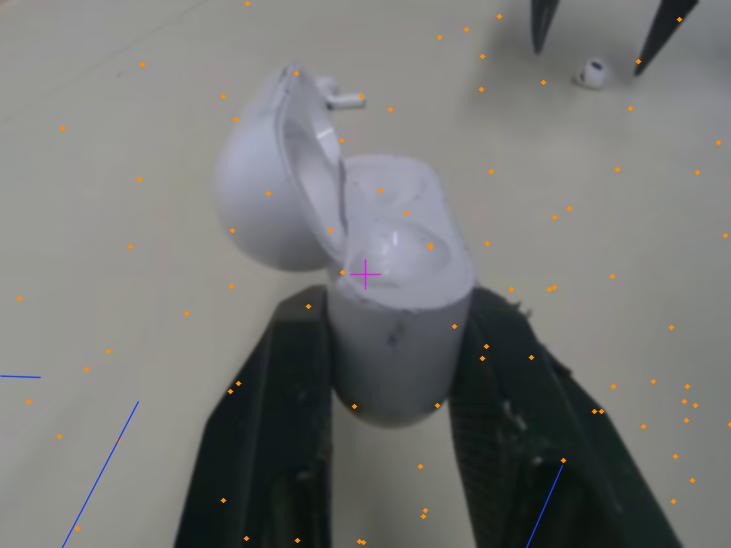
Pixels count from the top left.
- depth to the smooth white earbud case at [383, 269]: 2.9 inches
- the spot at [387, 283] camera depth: 2.8 inches
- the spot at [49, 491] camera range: 5.3 inches
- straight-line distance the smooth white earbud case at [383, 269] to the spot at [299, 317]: 0.6 inches
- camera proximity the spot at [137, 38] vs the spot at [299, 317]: the spot at [299, 317]
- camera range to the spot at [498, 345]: 2.8 inches
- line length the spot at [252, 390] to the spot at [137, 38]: 14.0 inches
